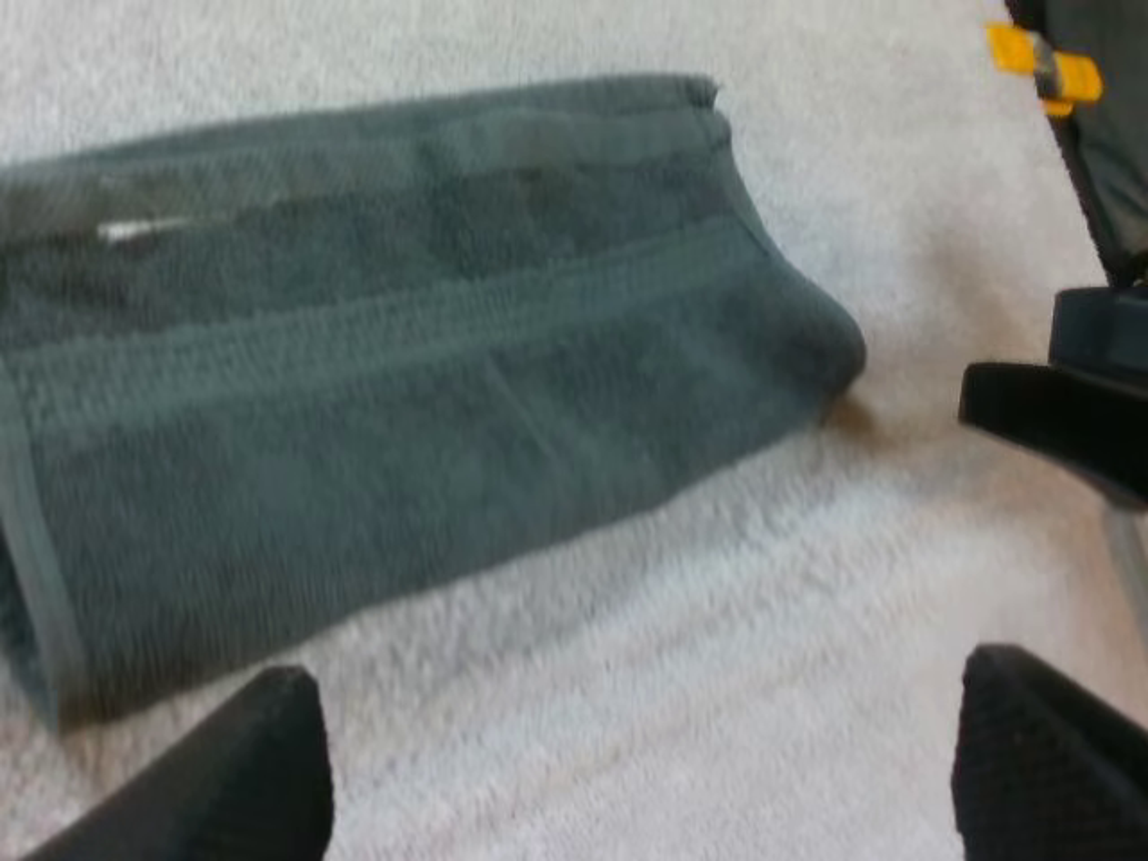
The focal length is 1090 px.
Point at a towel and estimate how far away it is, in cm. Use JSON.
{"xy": [336, 363], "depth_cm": 31.2}
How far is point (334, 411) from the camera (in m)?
0.308
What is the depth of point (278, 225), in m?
0.311
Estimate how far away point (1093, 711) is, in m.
0.084
